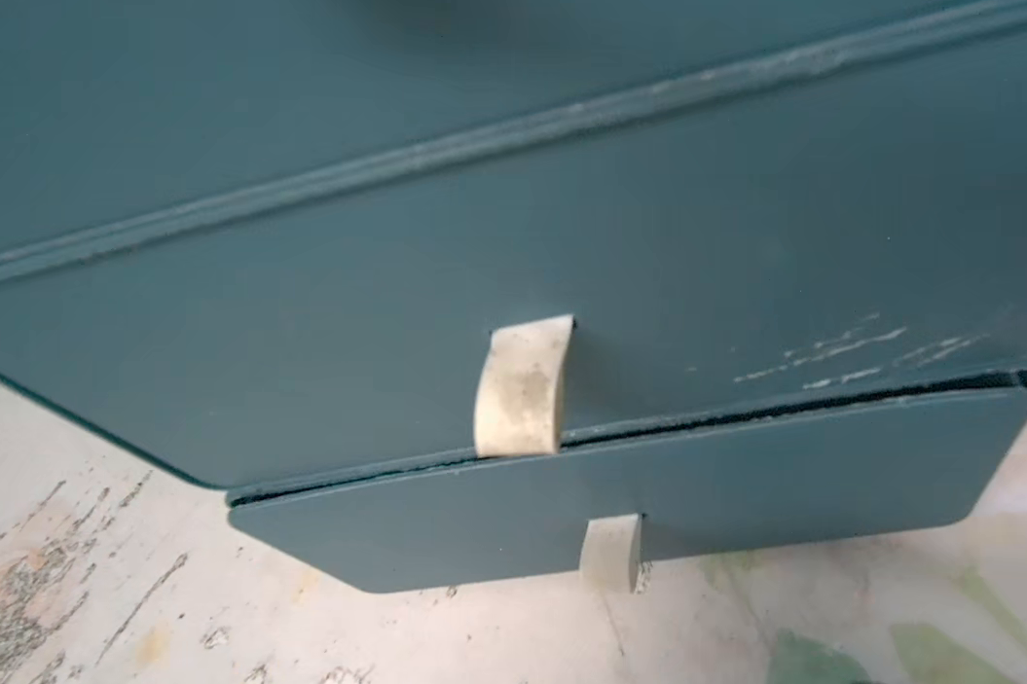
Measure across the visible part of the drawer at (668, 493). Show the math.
True span ≈ 18.4 cm
Endpoints: (271, 545), (1005, 450)
Apparent span = √((1005 − 271)² + (545 − 450)²) = 740 px
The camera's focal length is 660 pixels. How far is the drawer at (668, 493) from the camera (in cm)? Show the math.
Depth = focal length × true span ÷ apparent span = 660 × 18.4 ÷ 740 = 16.4 cm
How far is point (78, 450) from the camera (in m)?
0.288
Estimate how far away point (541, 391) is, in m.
0.102
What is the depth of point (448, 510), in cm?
16.4
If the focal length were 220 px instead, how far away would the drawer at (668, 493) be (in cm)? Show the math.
Depth = focal length × true span ÷ apparent span = 220 × 18.4 ÷ 740 = 5.5 cm
